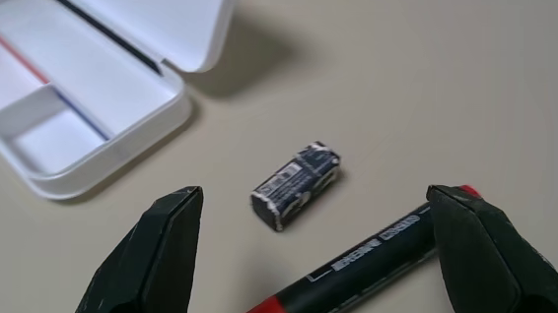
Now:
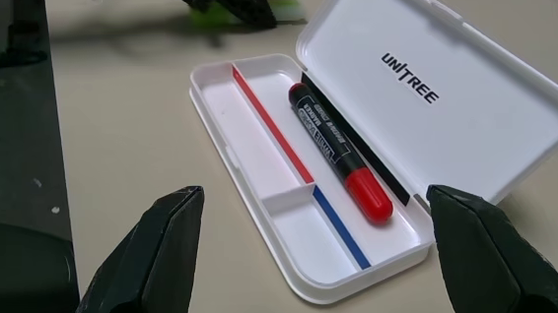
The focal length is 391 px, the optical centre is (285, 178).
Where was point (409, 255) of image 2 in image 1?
[161, 114]
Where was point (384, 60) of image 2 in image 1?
out of view
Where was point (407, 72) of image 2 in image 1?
out of view
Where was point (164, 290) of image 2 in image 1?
on the gripper
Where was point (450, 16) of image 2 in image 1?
out of view
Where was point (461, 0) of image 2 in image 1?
out of view
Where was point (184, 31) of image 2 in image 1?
out of view
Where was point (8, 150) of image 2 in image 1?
out of view
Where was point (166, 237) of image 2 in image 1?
on the gripper
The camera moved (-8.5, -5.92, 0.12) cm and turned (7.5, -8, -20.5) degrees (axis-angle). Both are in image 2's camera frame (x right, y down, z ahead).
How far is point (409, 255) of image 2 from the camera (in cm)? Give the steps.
Same point in image 1: (161, 114)
Lens distortion: small
Corrected for the turn = (161, 114) rotated by (-7.5, 8, 20.5) degrees = (239, 138)
Disparity in x = 239 - 409 = -170 px
Pixels from centre = 239 - 285 = -46 px
Depth = (focal length * move right - pixels from centre * move ahead) / disparity = (391 * (-8.5) - (-46) * 0.12) / (-170) = (-3323.5 - (-5.52)) / (-170) = -3317.98 / (-170) = 19.5 cm
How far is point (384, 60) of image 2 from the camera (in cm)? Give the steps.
Same point in image 1: out of view, so can't triangulate
Depth: about 26.2 cm
